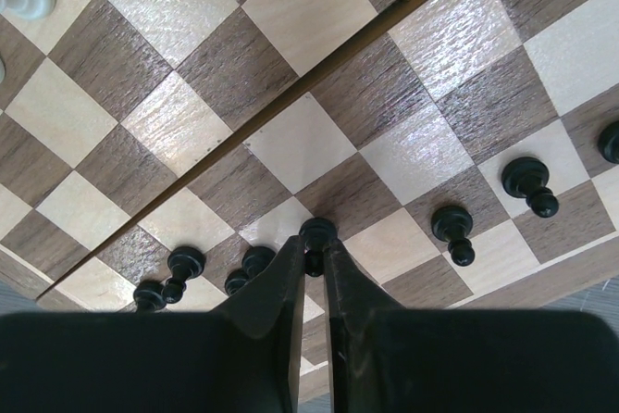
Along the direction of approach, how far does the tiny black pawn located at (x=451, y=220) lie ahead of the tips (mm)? 7
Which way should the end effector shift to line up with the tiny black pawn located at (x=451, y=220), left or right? right
